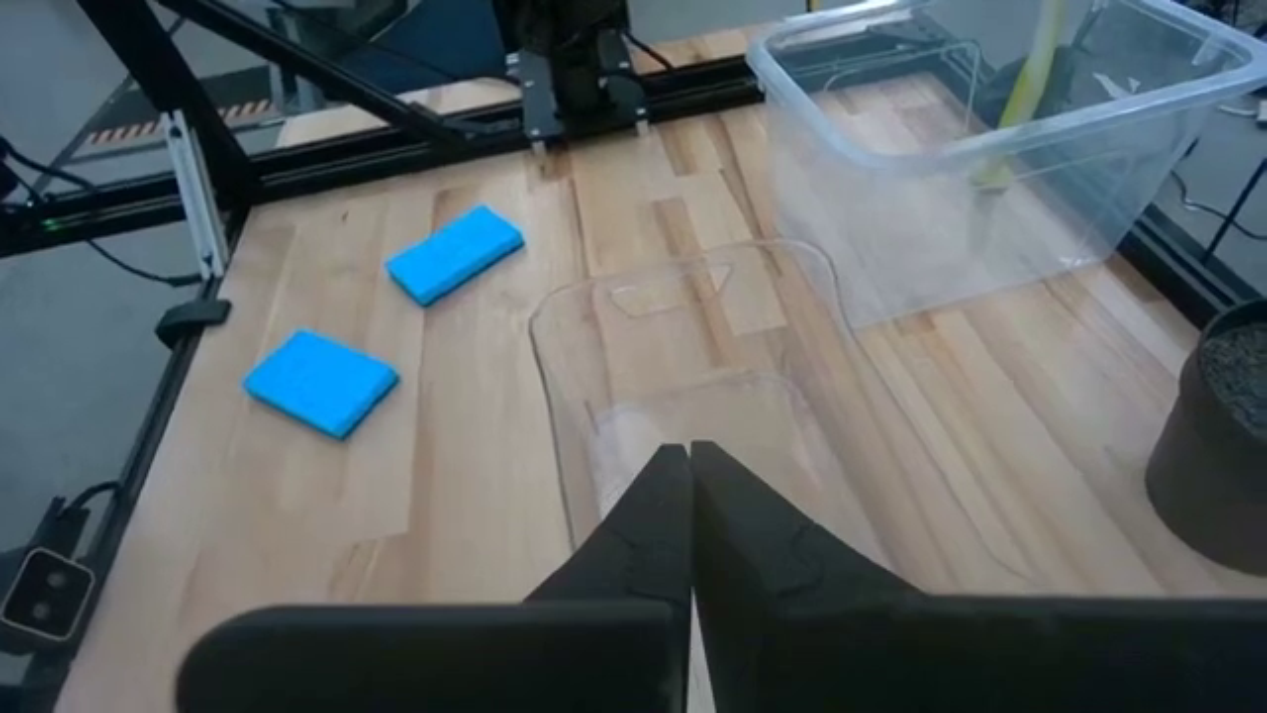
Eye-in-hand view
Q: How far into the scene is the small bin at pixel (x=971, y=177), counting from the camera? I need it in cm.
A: 36.0
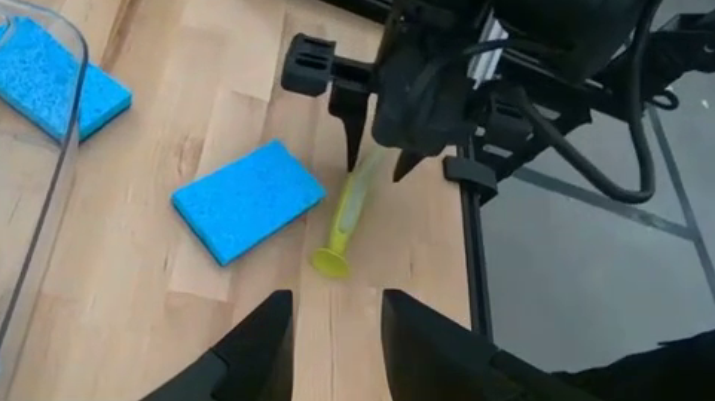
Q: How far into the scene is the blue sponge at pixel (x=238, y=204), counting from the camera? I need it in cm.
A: 35.0
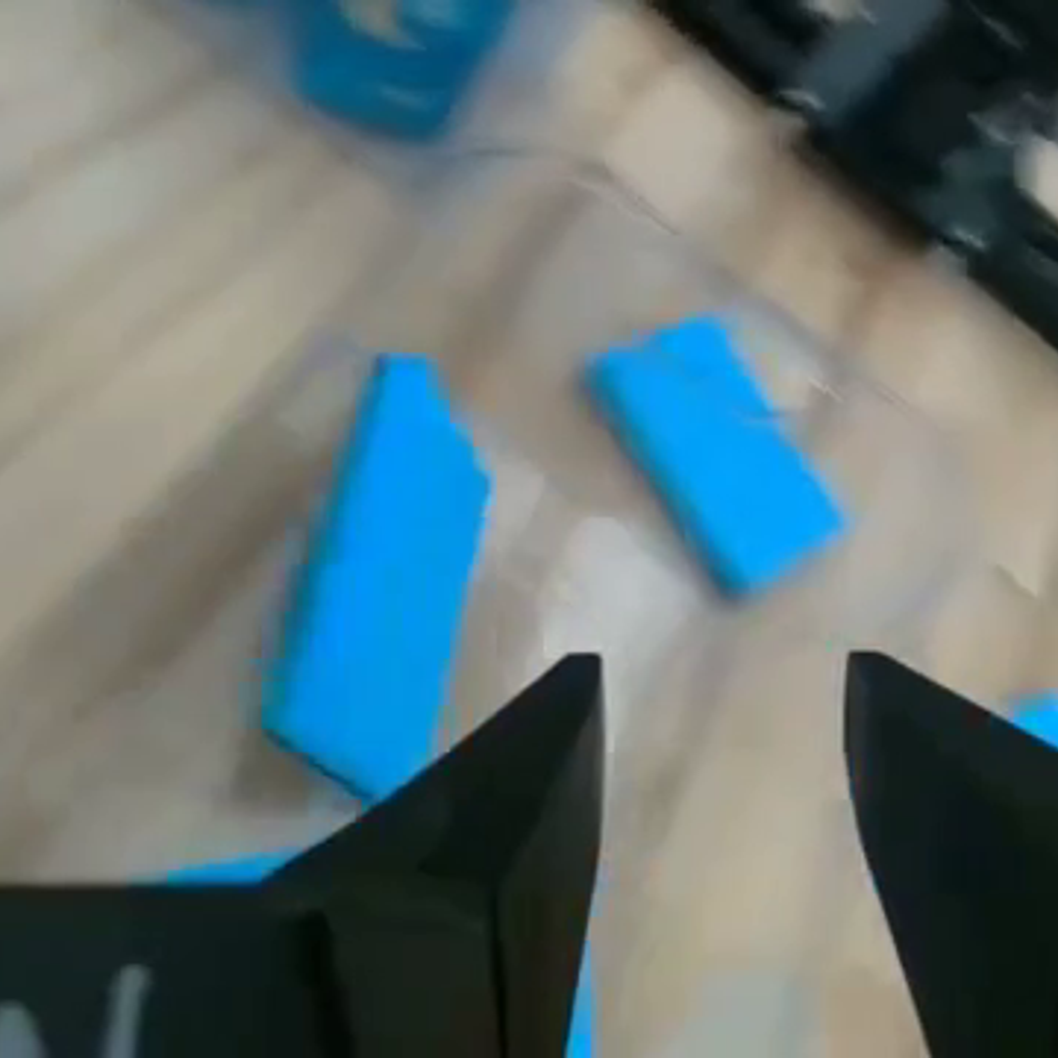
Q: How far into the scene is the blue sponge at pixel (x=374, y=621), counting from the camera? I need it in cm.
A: 23.6
